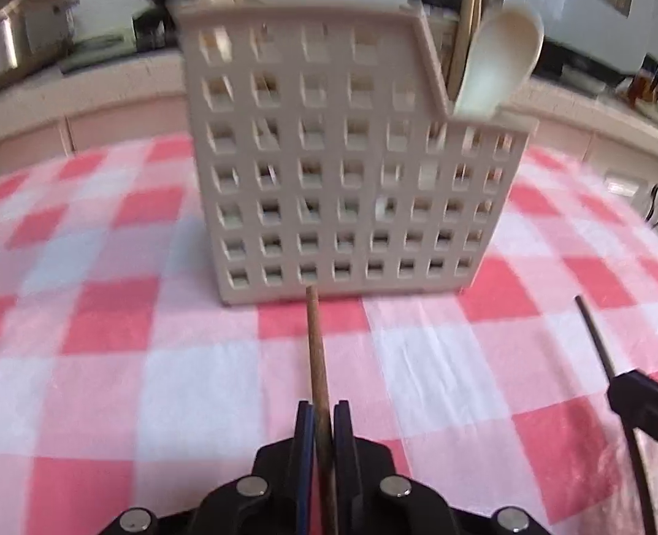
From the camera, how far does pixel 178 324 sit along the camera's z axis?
18.4 centimetres

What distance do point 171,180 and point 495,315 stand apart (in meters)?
0.275

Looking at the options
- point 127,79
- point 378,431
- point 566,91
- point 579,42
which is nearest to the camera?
point 378,431

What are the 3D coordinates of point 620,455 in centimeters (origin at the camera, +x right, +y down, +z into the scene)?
(15.3, 9.0, 13.4)

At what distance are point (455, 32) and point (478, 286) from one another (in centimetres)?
15.3

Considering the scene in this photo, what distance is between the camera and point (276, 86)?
124 mm

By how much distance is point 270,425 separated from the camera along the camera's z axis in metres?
0.146

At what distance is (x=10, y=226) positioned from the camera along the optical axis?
0.259 metres

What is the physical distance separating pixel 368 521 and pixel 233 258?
0.133m

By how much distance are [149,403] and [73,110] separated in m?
0.357

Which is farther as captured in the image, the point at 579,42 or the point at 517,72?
the point at 579,42

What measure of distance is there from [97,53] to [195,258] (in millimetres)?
469

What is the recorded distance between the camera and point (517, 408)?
15.7 cm

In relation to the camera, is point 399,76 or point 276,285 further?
point 276,285

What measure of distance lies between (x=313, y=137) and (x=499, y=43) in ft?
0.384

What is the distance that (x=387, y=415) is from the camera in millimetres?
152

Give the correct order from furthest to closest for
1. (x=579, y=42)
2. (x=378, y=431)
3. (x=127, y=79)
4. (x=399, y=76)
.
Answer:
(x=579, y=42), (x=127, y=79), (x=378, y=431), (x=399, y=76)

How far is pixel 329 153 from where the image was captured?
14.5 cm

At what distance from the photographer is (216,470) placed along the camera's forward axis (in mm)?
128

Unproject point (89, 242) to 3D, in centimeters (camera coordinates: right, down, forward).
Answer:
(-17.3, -2.4, 23.7)

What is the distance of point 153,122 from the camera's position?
37.3cm

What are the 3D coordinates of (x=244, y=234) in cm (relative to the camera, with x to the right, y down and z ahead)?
(-3.7, -1.5, 16.4)

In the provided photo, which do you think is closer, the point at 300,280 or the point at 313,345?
the point at 313,345
